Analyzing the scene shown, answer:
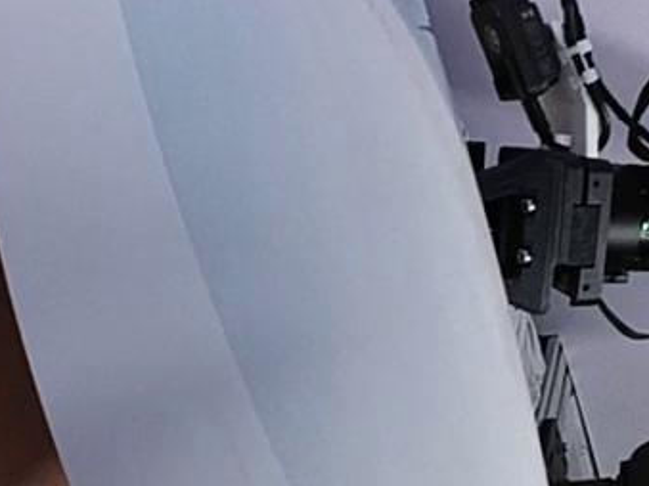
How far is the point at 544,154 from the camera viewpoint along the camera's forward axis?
0.256 metres

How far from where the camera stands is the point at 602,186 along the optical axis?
10.21 inches

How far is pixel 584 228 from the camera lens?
26.2cm

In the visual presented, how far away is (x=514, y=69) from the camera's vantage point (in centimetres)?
28.2

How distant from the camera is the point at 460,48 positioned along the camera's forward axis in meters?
0.551

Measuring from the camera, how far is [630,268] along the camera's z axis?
0.303 metres

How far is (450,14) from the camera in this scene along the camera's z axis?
0.543 meters

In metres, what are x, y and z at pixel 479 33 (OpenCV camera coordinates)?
(0.074, -0.099, 0.294)

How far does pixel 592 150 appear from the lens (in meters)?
0.284

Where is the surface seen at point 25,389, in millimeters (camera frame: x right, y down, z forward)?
(-84, 42, 168)

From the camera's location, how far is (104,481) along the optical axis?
98 millimetres

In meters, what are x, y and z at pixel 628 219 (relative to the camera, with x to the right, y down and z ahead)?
(0.145, -0.010, 0.289)
